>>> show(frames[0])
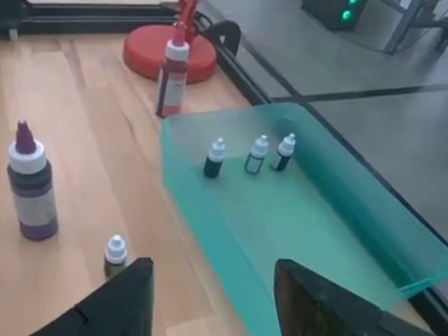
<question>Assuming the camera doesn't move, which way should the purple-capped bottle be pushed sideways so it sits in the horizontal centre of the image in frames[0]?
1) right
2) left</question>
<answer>1</answer>
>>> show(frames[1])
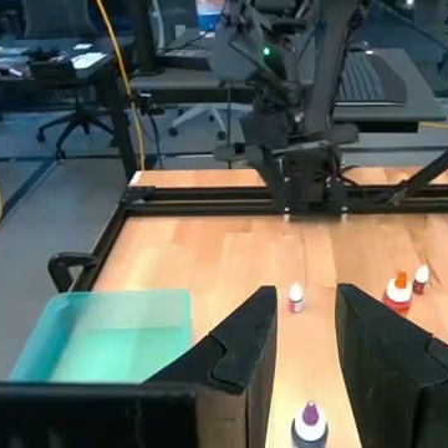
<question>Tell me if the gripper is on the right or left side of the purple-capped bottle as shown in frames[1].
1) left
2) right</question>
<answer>1</answer>
